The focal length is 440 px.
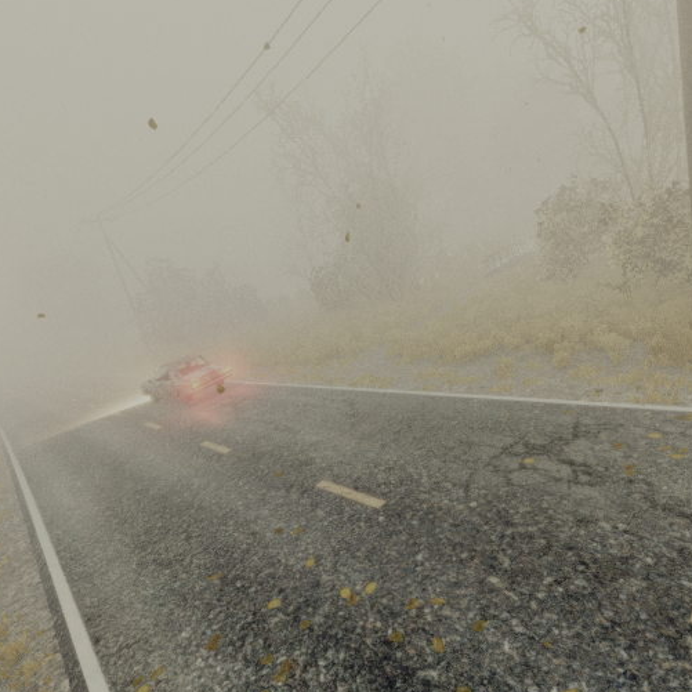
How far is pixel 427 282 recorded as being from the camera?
87.3ft

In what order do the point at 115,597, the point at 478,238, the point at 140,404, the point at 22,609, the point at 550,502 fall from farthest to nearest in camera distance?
the point at 478,238, the point at 140,404, the point at 22,609, the point at 115,597, the point at 550,502

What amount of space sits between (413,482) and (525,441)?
1.80 meters

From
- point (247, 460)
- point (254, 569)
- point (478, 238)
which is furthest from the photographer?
point (478, 238)

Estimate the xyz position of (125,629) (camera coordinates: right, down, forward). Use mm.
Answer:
(-2739, 3525, 5308)

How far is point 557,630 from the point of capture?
3.44 m

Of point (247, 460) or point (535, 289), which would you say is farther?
point (535, 289)

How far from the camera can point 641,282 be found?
12922mm

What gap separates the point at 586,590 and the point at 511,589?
63cm

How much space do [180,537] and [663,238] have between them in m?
13.3

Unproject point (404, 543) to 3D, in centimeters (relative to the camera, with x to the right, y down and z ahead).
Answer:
(69, 234, 504)

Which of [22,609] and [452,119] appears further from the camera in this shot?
[452,119]

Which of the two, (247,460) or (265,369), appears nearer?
(247,460)

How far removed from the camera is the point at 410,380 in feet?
37.5

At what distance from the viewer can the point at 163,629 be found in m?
5.05

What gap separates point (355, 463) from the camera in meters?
7.37

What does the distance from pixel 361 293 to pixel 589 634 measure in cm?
2399

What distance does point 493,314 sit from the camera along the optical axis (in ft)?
47.3

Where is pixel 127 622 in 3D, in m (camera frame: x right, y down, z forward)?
(-2.75, 3.50, 5.41)

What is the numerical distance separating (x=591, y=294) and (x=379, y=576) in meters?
12.2

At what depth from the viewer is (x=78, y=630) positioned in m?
5.62

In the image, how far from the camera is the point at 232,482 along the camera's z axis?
322 inches
